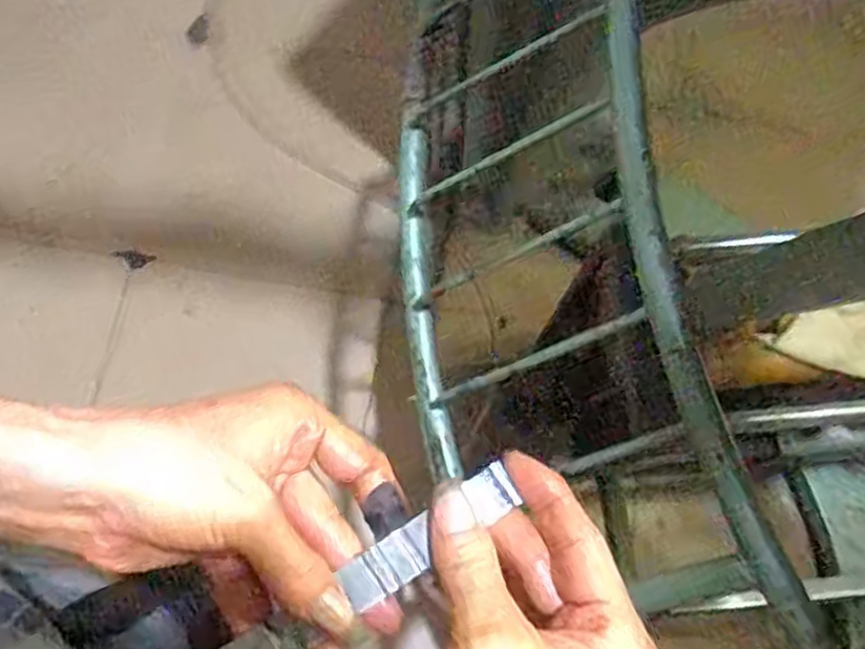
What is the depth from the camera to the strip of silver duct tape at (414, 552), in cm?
31.4
